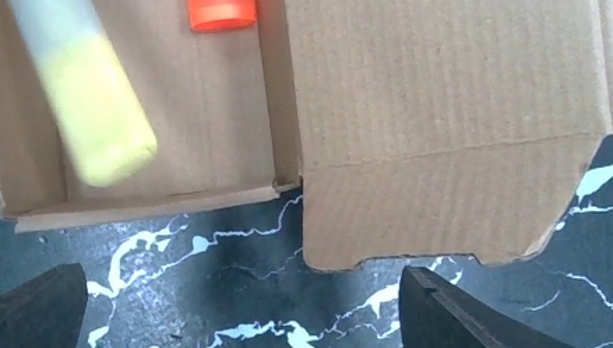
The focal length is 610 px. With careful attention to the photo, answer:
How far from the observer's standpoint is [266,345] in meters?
0.247

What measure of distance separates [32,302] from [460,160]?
0.117 meters

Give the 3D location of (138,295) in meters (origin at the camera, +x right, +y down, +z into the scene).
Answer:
(-0.070, 0.051, 0.246)

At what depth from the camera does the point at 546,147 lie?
0.164 m

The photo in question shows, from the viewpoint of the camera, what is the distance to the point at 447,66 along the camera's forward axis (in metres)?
0.178

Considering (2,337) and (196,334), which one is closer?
(2,337)

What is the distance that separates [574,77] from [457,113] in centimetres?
3.1

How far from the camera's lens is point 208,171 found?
0.248 meters

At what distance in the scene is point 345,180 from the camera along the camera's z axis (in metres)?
0.188

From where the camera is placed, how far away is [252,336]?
0.247 meters

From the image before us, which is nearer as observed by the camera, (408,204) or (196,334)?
(408,204)

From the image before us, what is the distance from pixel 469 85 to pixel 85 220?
5.04 inches

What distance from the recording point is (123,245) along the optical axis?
24.6cm

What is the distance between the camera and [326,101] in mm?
195

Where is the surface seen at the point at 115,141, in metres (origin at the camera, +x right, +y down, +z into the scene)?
(-0.052, -0.009, 0.163)

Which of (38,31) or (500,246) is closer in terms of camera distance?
(500,246)

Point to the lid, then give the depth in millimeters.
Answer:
[444,21], 178 millimeters

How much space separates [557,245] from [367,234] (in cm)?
12.2
